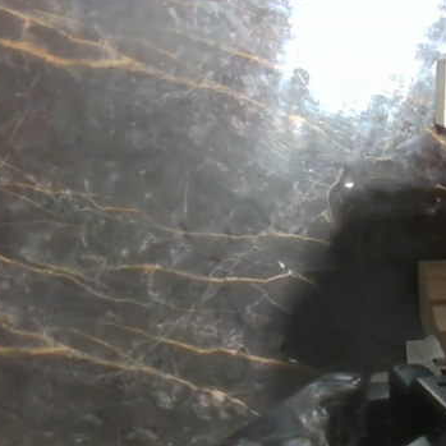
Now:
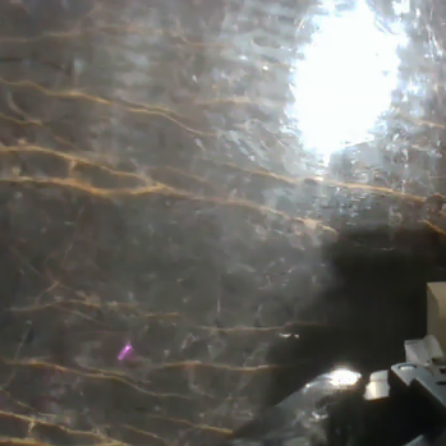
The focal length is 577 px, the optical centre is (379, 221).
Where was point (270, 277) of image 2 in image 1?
[245, 179]
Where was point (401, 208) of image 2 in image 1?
[402, 112]
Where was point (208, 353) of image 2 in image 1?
[171, 258]
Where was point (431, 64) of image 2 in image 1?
out of view
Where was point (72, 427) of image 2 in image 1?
[15, 326]
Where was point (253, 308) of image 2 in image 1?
[224, 212]
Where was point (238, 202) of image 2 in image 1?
[213, 87]
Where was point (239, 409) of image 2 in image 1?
[202, 323]
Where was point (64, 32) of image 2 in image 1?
out of view
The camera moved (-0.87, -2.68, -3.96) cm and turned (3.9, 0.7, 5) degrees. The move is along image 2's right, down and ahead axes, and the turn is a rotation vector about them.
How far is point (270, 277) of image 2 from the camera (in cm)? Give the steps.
Match in image 1: (245, 179)
Lens distortion: small
With the camera's turn undone = (245, 179) rotated by (-3.9, -0.7, -5) degrees = (236, 230)
Disparity in y = 230 - 277 = -47 px
Pixels from centre = 230 - 221 = 9 px
Depth = (focal length × move down - pixels from centre × move ahead) / disparity = (577 × (-2.68) - 9 × (-3.96)) / (-47) = (-1546.36 - (-35.64)) / (-47) = -1510.72 / (-47) = 32.1 cm
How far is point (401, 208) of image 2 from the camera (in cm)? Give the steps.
Match in image 1: (402, 112)
Lens distortion: small
With the camera's turn undone = (402, 112) rotated by (-3.9, -0.7, -5) degrees = (387, 151)
Disparity in y = 151 - 208 = -57 px
Pixels from centre = 151 - 221 = -70 px
Depth = (focal length × move down - pixels from centre × move ahead) / disparity = (577 × (-2.68) - (-70) × (-3.96)) / (-57) = (-1546.36 - 277.2) / (-57) = -1823.56 / (-57) = 32.0 cm
